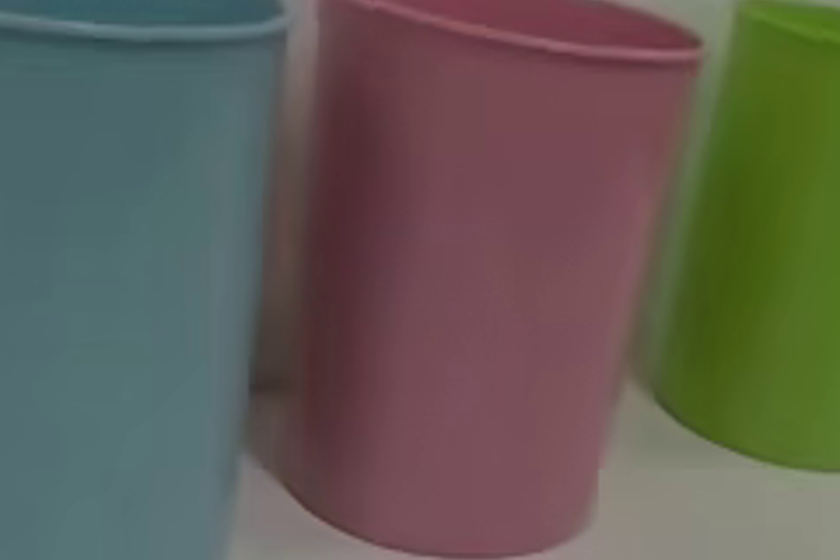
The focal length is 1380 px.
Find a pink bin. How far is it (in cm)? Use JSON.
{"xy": [481, 215], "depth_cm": 53.3}
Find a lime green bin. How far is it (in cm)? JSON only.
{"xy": [838, 208], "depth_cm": 68.8}
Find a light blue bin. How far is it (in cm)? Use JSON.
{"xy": [33, 246], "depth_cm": 41.9}
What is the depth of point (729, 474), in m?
0.731
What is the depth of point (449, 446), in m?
0.580
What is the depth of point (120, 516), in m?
0.476
